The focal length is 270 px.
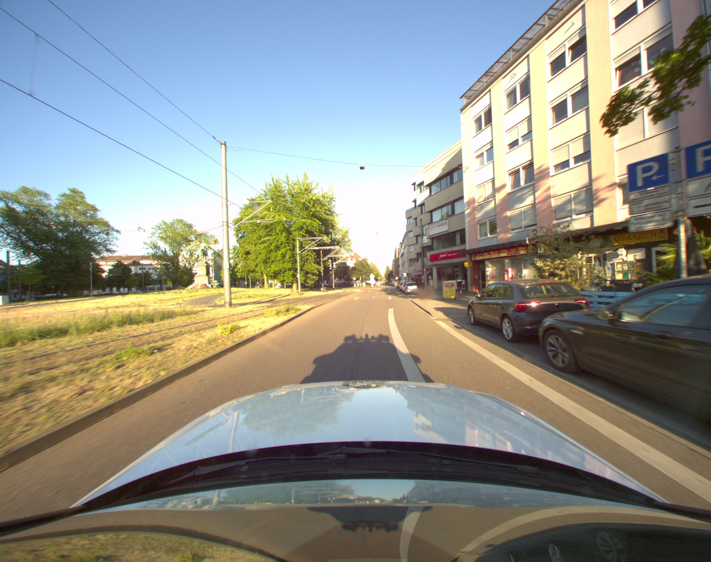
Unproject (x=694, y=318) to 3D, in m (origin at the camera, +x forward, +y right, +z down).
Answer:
(2.54, 3.19, 0.37)

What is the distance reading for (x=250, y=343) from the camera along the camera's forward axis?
21.9 ft

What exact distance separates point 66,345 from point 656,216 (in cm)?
1410

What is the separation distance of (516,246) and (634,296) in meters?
17.9

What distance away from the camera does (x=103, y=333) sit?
29.4 feet

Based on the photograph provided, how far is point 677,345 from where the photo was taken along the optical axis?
2.60 metres

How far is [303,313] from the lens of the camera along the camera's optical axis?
527 inches

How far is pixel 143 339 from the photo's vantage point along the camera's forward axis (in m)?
7.76

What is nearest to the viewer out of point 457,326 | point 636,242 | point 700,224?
point 457,326

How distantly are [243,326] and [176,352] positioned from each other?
3.17 m

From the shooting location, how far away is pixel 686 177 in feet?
16.0

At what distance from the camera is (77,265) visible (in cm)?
5041

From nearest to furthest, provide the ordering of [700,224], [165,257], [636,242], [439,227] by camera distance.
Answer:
1. [700,224]
2. [636,242]
3. [439,227]
4. [165,257]

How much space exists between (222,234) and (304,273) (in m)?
18.8

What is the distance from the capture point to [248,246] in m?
43.9

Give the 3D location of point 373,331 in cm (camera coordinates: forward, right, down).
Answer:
(821, 41, 160)

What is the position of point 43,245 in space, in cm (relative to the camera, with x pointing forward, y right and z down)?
(4627, -5512, -584)

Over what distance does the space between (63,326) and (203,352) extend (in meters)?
7.33

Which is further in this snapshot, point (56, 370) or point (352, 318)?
point (352, 318)

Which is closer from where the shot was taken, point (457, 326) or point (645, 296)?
point (645, 296)

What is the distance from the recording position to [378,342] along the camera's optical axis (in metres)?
6.78

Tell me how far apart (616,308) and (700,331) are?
1061 mm

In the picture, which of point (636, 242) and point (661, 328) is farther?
point (636, 242)
